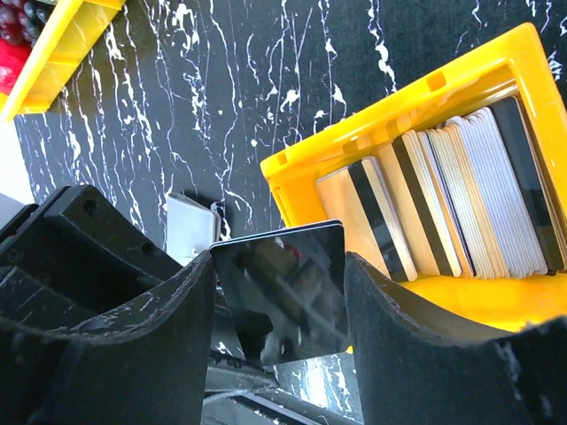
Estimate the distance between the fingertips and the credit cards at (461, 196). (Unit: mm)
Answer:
105 mm
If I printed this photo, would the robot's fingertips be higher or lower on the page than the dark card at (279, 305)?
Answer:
Higher
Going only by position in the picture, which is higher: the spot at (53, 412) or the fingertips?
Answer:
The fingertips
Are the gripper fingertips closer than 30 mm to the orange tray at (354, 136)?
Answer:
No
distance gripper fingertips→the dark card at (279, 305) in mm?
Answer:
22 mm
